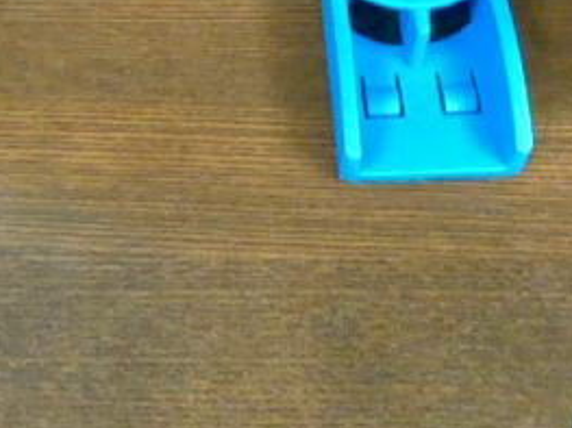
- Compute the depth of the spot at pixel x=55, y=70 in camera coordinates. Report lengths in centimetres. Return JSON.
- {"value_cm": 22.2}
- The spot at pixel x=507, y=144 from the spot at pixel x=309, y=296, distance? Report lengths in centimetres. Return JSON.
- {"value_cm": 6.8}
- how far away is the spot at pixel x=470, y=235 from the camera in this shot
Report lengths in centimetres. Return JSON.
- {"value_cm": 20.2}
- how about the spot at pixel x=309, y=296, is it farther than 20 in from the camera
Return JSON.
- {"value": false}
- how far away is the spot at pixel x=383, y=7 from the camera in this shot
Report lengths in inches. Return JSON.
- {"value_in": 8.2}
